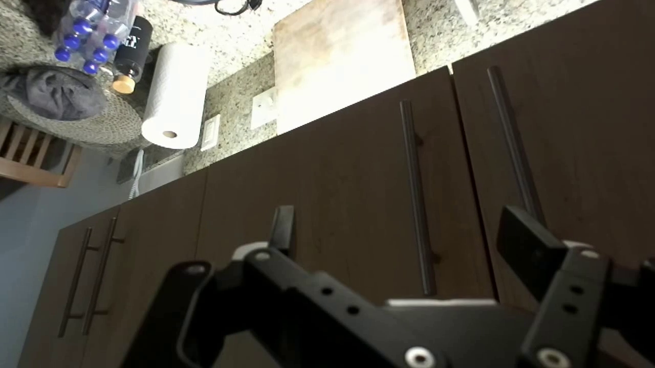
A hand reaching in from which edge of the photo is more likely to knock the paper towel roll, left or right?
Left.
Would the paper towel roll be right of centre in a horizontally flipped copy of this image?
Yes.
